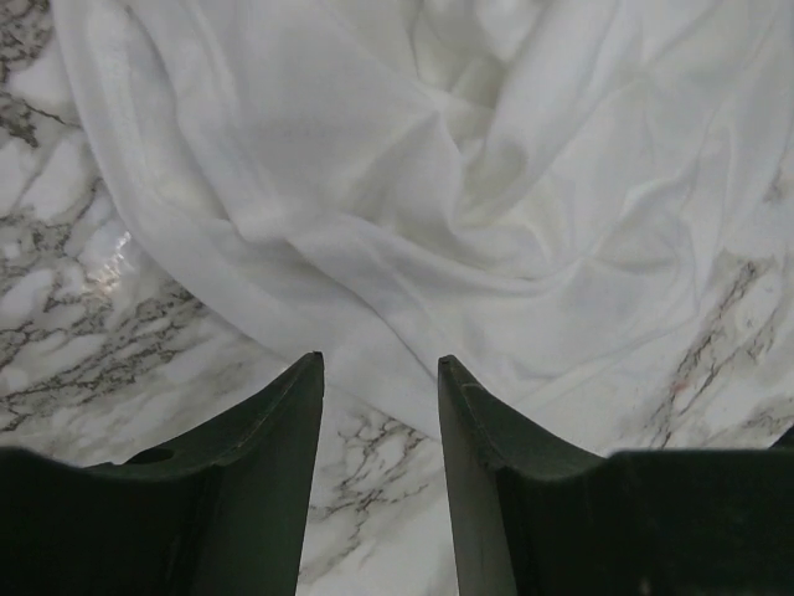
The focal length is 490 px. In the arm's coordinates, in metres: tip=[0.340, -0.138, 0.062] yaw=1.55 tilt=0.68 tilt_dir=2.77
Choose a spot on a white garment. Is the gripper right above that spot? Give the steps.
White garment: at (392, 185)
Going straight down, the gripper lands at: (353, 324)
Gap right in the picture ≈ 0.016 m
Gap up in the picture ≈ 0.053 m
Picture right, in the arm's axes = (cos(yaw), sin(yaw)) = (cos(1.55), sin(1.55)) = (0.021, 1.000)
Picture up, in the arm's axes = (-sin(yaw), cos(yaw)) = (-1.000, 0.021)
Move = gap right * picture right + gap up * picture up = 0.016 * (0.021, 1.000) + 0.053 * (-1.000, 0.021) = (-0.053, 0.017) m
Target = tip + move = (0.340, -0.138) + (-0.053, 0.017) = (0.287, -0.121) m
Length of the move = sqrt((-0.053)^2 + 0.017^2) = 0.056 m
Lined up (within 0.02 m)? 0.056 >= 0.02, so no
